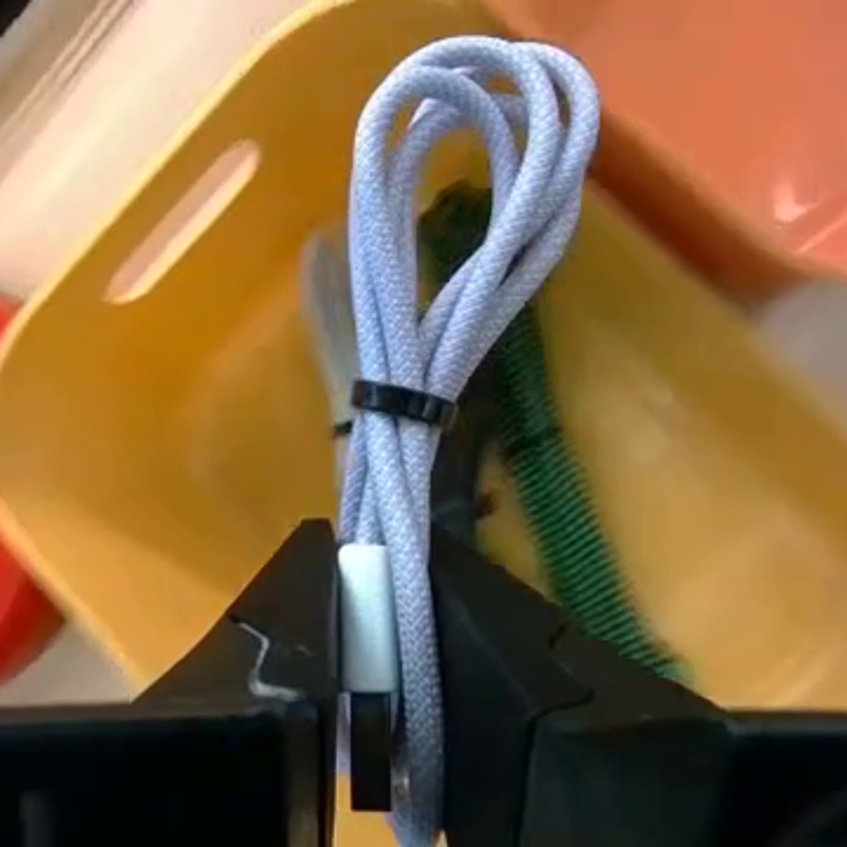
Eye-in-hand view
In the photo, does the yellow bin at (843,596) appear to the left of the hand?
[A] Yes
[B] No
B
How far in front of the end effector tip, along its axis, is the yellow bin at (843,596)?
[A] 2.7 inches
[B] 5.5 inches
A
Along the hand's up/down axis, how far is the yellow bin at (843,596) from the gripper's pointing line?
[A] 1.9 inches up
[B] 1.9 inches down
B
